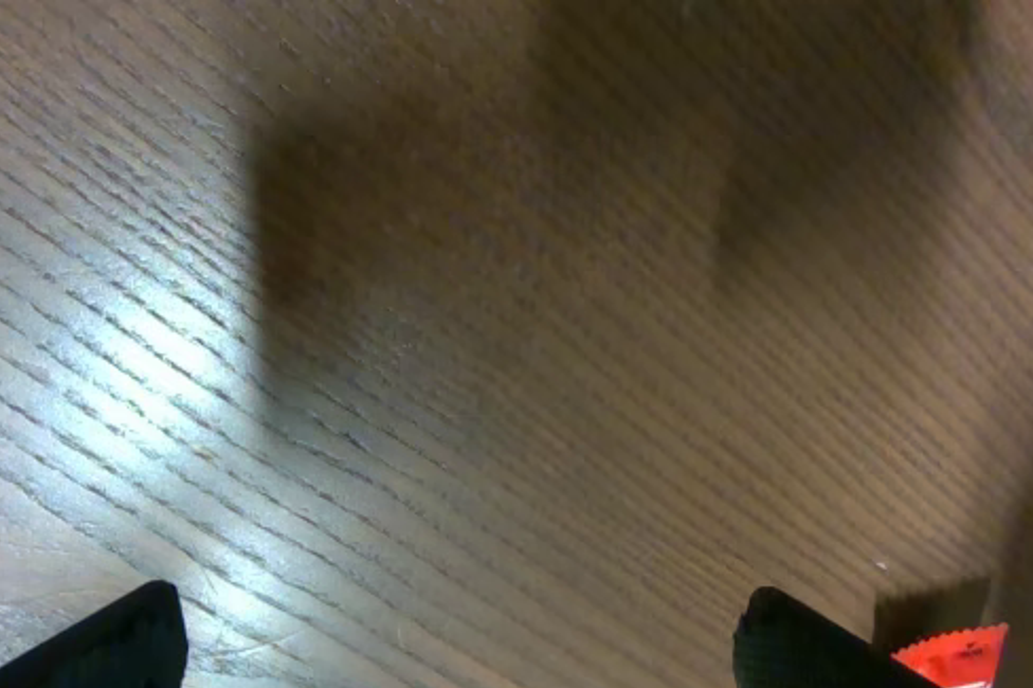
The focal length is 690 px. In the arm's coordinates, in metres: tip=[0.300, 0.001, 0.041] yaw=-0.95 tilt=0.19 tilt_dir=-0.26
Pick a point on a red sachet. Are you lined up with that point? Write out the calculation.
Red sachet: at (953, 657)
Going straight down, the gripper lands at: (412, 458)
Gap right in the image ≈ 0.145 m
Gap up in the image ≈ -0.067 m
Image right, in the arm's axes = (cos(yaw), sin(yaw)) = (cos(-0.95), sin(-0.95)) = (0.582, -0.813)
Image up, in the arm's axes = (-sin(yaw), cos(yaw)) = (0.813, 0.582)
Move = gap right · image right + gap up · image up = 0.145 · (0.582, -0.813) + (-0.067) · (0.813, 0.582) = (0.030, -0.157) m
New position = tip + move = (0.300, 0.001) + (0.030, -0.157) = (0.330, -0.156) m
Length of the move = √(0.030² + (-0.157)²) = 0.160 m
Lined up (within 0.02 m)? 0.160 ≥ 0.02, so no
